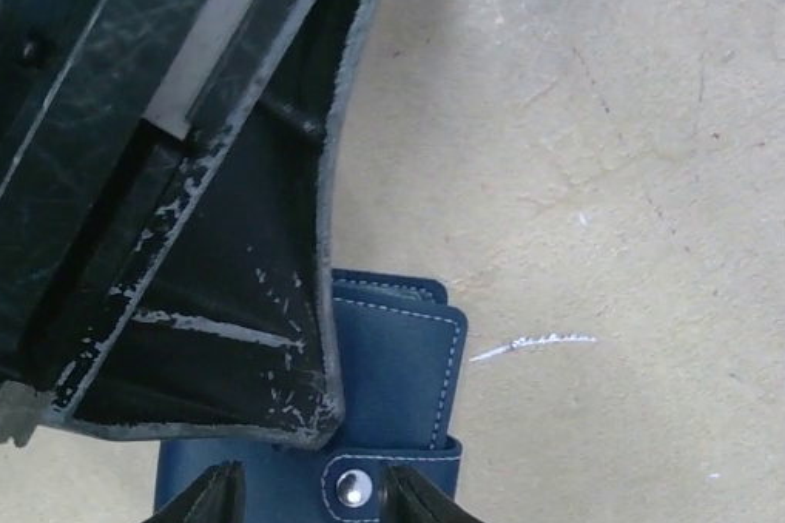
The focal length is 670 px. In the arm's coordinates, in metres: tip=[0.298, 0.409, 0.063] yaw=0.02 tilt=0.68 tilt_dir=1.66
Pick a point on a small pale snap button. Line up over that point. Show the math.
Small pale snap button: at (355, 483)
Where the gripper would land: (319, 437)
Offset right in the image ≈ 0.011 m
Offset up in the image ≈ -0.007 m
Image right, in the arm's axes = (cos(yaw), sin(yaw)) = (cos(0.02), sin(0.02)) = (1.000, 0.020)
Image up, in the arm's axes = (-sin(yaw), cos(yaw)) = (-0.020, 1.000)
Move = offset right * image right + offset up * image up = 0.011 * (1.000, 0.020) + (-0.007) * (-0.020, 1.000) = (0.011, -0.007) m
Goal = tip + move = (0.298, 0.409) + (0.011, -0.007) = (0.309, 0.402) m
Distance to move = sqrt(0.011^2 + (-0.007)^2) = 0.013 m
Lined up before moving (within 0.02 m)? 0.013 < 0.02, so yes
